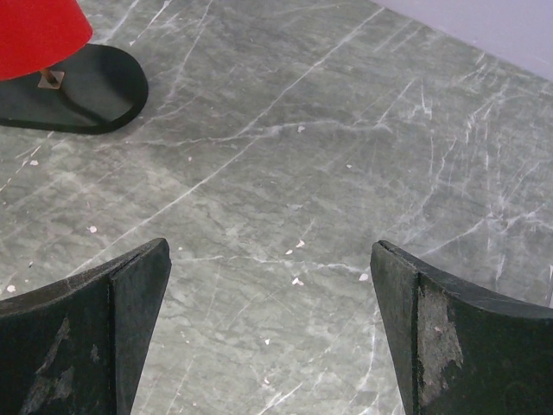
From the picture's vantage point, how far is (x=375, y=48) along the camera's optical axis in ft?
1.572

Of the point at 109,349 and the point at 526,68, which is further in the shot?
the point at 526,68

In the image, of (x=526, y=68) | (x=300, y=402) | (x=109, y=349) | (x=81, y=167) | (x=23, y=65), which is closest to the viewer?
(x=109, y=349)

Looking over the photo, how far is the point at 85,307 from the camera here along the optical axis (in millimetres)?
83

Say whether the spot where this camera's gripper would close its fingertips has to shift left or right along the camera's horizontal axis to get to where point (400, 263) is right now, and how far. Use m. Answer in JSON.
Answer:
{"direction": "right", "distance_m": 0.043}

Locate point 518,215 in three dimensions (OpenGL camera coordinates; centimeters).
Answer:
(28.7, -1.3, -40.9)

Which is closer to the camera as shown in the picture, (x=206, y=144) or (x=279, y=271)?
(x=279, y=271)

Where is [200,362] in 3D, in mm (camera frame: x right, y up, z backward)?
(-81, -155, -332)

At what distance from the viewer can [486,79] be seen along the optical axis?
475mm

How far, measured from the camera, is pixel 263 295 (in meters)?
0.357

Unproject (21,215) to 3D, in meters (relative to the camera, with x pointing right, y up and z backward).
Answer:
(-0.286, -0.012, -0.368)

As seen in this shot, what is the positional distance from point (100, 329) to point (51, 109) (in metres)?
0.404

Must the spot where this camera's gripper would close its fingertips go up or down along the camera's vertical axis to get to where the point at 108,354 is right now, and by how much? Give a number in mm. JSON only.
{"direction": "down", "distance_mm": 25}

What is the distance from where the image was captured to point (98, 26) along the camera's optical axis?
18.10 inches

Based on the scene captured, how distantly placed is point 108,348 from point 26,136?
0.416 meters

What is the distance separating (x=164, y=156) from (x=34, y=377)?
0.360 m

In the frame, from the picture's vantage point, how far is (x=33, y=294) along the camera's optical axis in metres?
0.081

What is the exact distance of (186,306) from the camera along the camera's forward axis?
0.348 m

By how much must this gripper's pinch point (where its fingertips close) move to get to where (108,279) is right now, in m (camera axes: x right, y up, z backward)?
(-0.046, -0.004, 0.054)

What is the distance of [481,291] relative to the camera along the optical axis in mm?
88

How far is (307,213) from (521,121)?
1.072 ft

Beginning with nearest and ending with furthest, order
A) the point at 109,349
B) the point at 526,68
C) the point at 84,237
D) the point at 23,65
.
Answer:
the point at 109,349, the point at 23,65, the point at 84,237, the point at 526,68

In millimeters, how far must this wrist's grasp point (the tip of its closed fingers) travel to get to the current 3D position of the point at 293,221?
237

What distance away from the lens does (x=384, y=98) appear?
45.2 cm

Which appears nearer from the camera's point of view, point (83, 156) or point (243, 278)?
point (243, 278)

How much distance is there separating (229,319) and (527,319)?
0.320 metres

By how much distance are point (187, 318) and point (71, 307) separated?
287 mm
